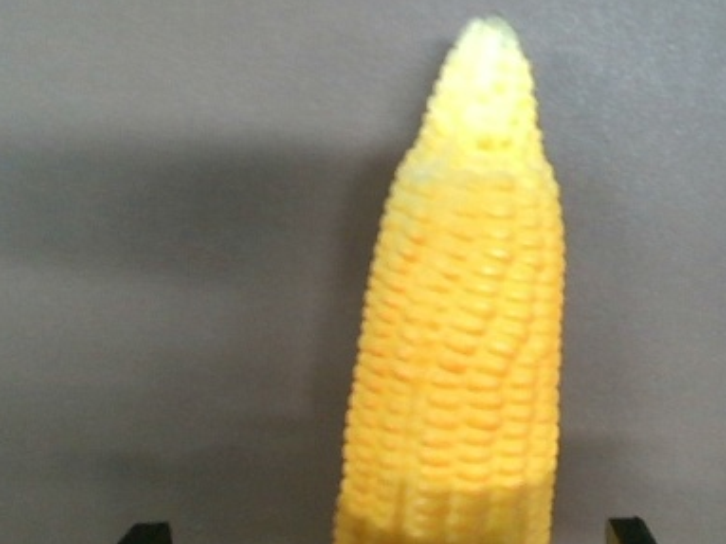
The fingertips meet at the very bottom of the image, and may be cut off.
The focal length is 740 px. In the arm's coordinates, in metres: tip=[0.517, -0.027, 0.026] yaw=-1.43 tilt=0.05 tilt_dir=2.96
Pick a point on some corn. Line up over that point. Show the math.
Corn: pixel (450, 440)
Where the gripper would land: (392, 531)
Gap right in the picture: about 0.014 m
Gap up in the picture: about 0.031 m
Picture right, in the arm's axes = (cos(yaw), sin(yaw)) = (cos(-1.43), sin(-1.43)) = (0.140, -0.990)
Picture up, in the arm's axes = (-sin(yaw), cos(yaw)) = (0.990, 0.140)
Move = gap right * picture right + gap up * picture up = 0.014 * (0.140, -0.990) + 0.031 * (0.990, 0.140) = (0.033, -0.010) m
Target = tip + move = (0.517, -0.027) + (0.033, -0.010) = (0.550, -0.037) m
Distance to move = sqrt(0.033^2 + (-0.010)^2) = 0.034 m
Lined up before the move (within 0.02 m)? 0.034 >= 0.02, so no
